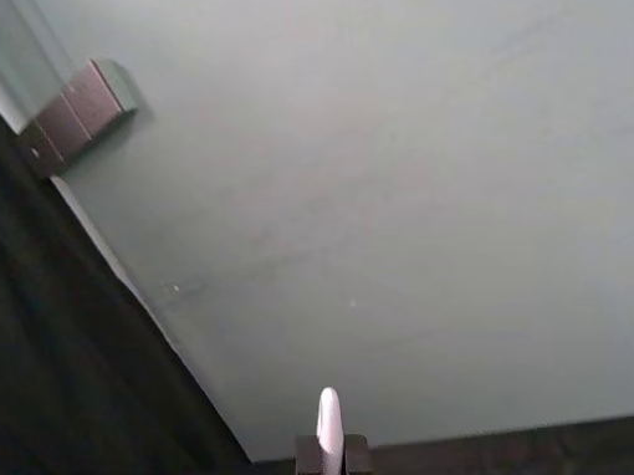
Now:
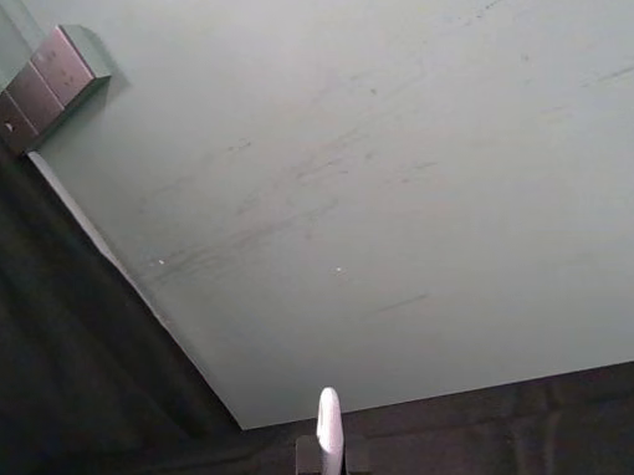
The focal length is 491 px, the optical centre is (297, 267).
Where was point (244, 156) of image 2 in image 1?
[263, 189]
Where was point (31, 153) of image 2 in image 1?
[55, 178]
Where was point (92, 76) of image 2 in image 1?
[120, 109]
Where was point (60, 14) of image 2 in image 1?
[92, 48]
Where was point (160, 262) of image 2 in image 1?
[175, 288]
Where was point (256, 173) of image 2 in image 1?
[274, 206]
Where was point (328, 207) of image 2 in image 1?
[344, 242]
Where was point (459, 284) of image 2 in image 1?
[470, 322]
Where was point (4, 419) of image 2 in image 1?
[13, 439]
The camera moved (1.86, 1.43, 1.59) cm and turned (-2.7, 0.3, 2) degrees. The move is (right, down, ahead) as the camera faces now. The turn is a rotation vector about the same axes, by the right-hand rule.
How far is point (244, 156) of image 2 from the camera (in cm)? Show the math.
Match in image 1: (263, 189)
Lens distortion: small
With the camera's turn undone = (263, 189) rotated by (2.7, -0.3, -2) degrees = (257, 166)
Shift in x = 257 - 244 = 13 px
Pixels from centre = 257 - 297 = -40 px
Depth = (focal length * move right - pixels from centre * move ahead) / shift = (491 * 1.86 - (-40) * 1.59) / 13 = (913.26 - (-63.6)) / 13 = 976.86 / 13 = 75.1 cm
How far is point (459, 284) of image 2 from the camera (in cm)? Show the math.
Match in image 1: (470, 322)
Lens distortion: small
With the camera's turn undone = (470, 322) rotated by (2.7, -0.3, -2) degrees = (468, 293)
Shift in x = 468 - 459 = 9 px, too small to triangulate
Estimated depth ~ 72.5 cm
